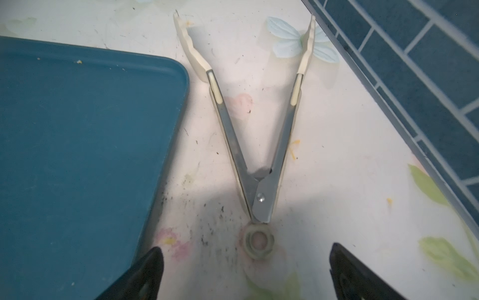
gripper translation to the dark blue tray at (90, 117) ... 14.0 cm left; 4.8 cm up; 9.5 cm forward
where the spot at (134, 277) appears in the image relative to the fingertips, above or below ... below
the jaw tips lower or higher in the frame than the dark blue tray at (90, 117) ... lower
